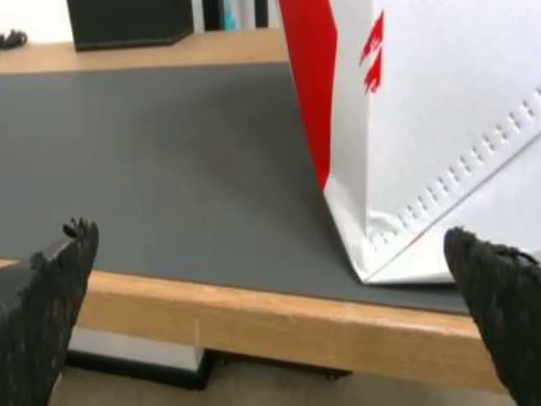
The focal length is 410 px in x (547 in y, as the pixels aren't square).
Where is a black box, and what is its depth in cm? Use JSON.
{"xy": [141, 7], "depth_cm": 73.1}
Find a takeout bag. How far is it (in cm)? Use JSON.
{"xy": [466, 64], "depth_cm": 17.9}
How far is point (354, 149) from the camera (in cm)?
21.3
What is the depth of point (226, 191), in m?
0.30
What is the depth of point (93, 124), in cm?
43.7
